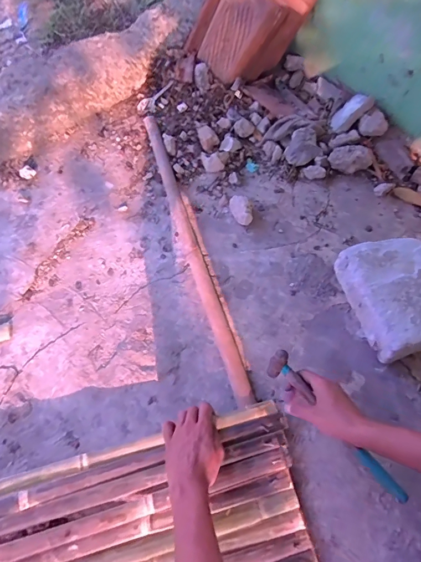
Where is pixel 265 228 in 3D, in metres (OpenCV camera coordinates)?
(0.136, -0.129, 0.937)

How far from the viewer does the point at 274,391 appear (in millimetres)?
726

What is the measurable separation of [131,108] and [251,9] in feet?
1.44

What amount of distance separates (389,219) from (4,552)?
3.257ft

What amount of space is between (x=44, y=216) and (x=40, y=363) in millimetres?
411

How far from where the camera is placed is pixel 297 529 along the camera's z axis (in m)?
0.60

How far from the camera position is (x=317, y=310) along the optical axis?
81.0cm

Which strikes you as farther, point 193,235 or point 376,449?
point 193,235

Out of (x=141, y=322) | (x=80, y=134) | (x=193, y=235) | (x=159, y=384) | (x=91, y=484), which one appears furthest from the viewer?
(x=80, y=134)

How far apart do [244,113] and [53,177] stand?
1.895 feet

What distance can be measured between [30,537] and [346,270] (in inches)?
28.00

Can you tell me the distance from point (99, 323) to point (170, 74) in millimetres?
842

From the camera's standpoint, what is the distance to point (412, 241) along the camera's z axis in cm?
76.4

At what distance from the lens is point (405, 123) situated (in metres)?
1.04

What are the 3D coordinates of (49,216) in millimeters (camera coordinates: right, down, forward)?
(-425, -168, 1002)

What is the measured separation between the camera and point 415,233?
2.966ft

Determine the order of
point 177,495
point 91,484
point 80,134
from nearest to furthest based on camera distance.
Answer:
point 177,495
point 91,484
point 80,134

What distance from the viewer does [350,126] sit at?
3.321ft

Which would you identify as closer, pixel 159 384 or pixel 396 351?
pixel 396 351

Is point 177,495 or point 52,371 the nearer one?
point 177,495

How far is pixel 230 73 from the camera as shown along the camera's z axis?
1225 millimetres

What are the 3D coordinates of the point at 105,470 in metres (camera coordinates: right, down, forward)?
(-0.175, 0.316, 0.633)

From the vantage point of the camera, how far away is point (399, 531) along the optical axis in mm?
607
